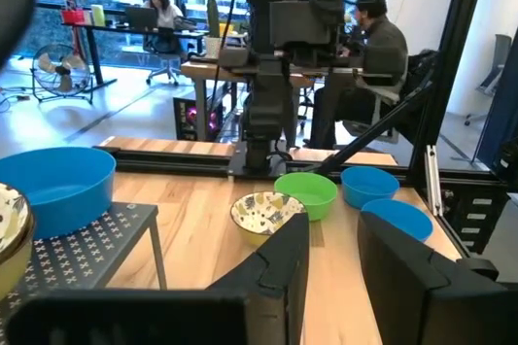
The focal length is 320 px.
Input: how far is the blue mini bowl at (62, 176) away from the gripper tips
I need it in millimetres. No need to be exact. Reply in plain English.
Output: Looks like 369 millimetres.
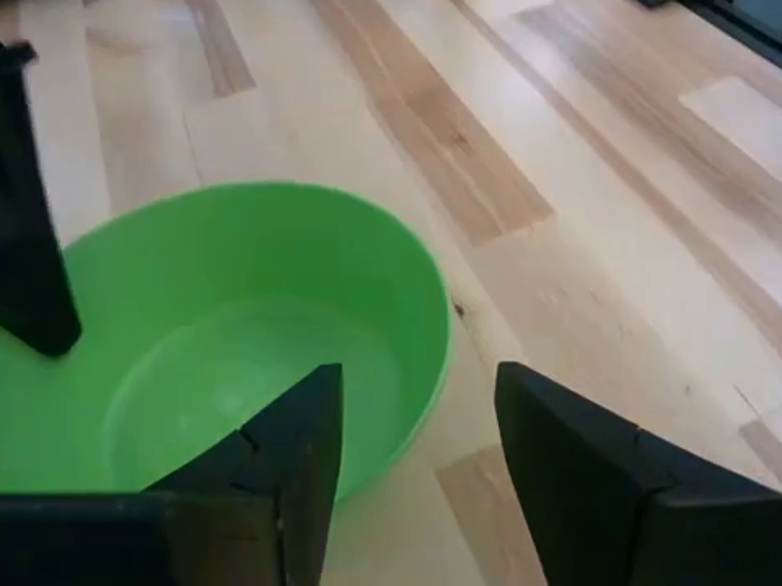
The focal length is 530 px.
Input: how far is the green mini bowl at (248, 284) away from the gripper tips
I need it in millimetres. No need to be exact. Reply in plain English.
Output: Looks like 100 millimetres.
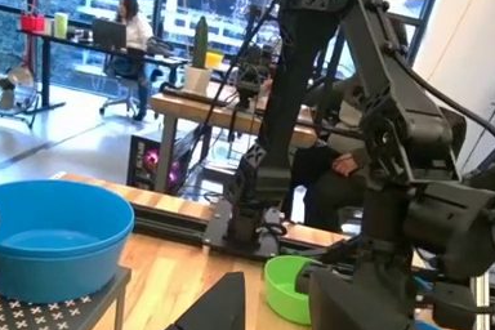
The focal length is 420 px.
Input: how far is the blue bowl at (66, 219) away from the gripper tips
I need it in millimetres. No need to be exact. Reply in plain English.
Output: Looks like 308 millimetres.
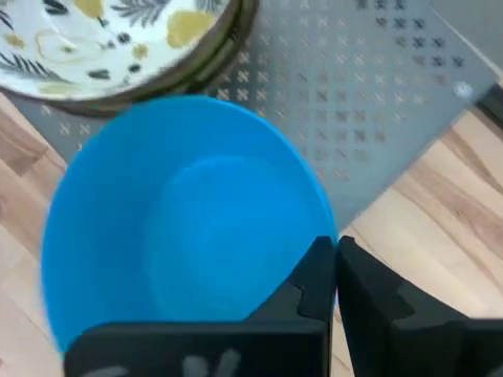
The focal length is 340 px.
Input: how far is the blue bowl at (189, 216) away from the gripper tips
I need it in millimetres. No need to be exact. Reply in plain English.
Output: Looks like 82 millimetres.
